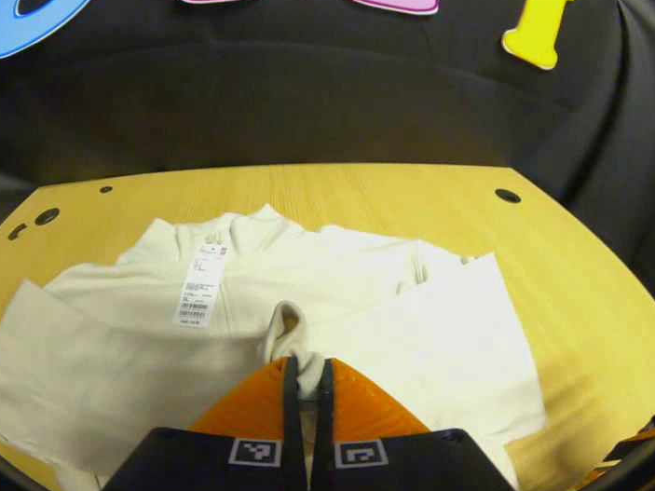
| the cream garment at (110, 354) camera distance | 18.7 centimetres. |
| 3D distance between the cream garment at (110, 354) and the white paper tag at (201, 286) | 11.8 centimetres. |
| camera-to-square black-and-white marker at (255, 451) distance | 6.5 centimetres. |
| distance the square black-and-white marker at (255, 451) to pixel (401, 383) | 15.8 centimetres. |
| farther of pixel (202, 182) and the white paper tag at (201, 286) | Pixel (202, 182). |
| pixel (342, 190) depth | 44.0 centimetres. |
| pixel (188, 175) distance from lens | 46.4 centimetres. |
